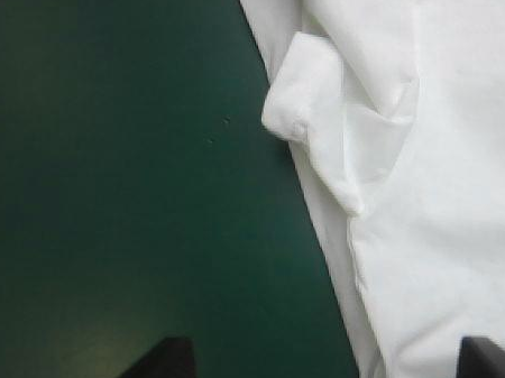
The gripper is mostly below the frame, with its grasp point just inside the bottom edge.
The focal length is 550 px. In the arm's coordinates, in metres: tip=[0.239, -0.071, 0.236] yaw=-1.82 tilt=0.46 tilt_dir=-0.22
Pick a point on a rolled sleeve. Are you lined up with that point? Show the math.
Rolled sleeve: at (301, 95)
Spot straight below the gripper: (333, 323)
Error right in the image ≈ -0.010 m
Error up in the image ≈ 0.105 m
Image right, in the arm's axes = (cos(yaw), sin(yaw)) = (cos(-1.82), sin(-1.82)) = (-0.247, -0.969)
Image up, in the arm's axes = (-sin(yaw), cos(yaw)) = (0.969, -0.247)
Move = error right × image right + error up × image up = -0.010 × (-0.247, -0.969) + 0.105 × (0.969, -0.247) = (0.104, -0.016) m
Target = tip + move = (0.239, -0.071) + (0.104, -0.016) = (0.343, -0.087) m
Distance to move = √(0.104² + (-0.016)²) = 0.105 m
Lined up (within 0.02 m)? 0.105 ≥ 0.02, so no
